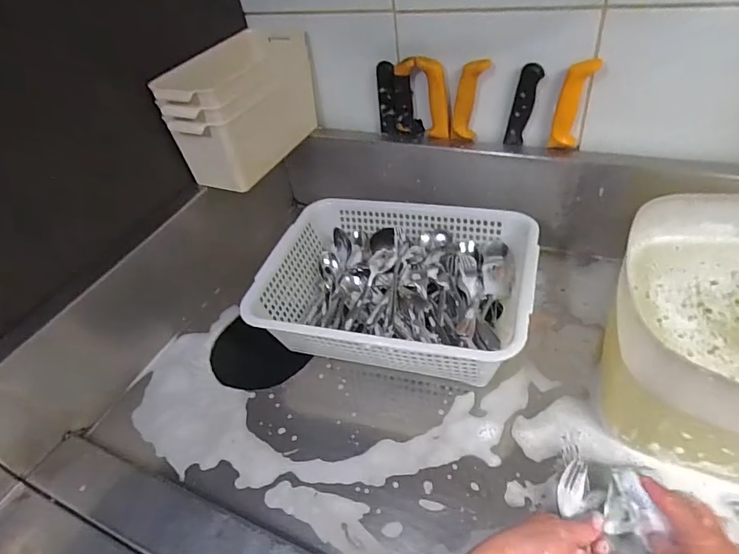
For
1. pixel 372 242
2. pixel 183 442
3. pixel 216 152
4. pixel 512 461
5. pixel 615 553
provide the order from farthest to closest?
1. pixel 372 242
2. pixel 216 152
3. pixel 183 442
4. pixel 512 461
5. pixel 615 553

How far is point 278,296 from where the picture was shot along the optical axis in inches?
29.04

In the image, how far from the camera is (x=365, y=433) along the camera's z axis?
2.032ft

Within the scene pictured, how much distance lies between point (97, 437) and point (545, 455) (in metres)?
0.616

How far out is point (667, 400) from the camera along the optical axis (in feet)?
1.486

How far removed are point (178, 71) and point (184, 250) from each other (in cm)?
29.7

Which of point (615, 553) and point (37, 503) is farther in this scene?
point (37, 503)

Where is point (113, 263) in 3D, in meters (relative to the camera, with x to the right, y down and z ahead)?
(-0.400, -0.022, 0.723)

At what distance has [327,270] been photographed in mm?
771

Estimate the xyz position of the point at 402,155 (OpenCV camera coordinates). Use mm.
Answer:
(61, -223, 853)

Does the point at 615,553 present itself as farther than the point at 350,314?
No

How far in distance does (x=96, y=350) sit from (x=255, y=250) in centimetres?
36.8

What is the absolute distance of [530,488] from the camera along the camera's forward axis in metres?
0.533

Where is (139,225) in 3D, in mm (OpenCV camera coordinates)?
(-397, -89, 800)

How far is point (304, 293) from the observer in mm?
794

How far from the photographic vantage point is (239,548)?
506 mm

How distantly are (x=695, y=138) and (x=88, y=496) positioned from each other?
0.981m

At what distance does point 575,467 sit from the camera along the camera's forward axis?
19.47 inches

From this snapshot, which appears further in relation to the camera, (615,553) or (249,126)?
(249,126)

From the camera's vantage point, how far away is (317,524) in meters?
0.540

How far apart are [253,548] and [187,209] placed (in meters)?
0.535

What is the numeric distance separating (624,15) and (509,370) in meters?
0.524

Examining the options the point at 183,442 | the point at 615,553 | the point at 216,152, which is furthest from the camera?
the point at 216,152
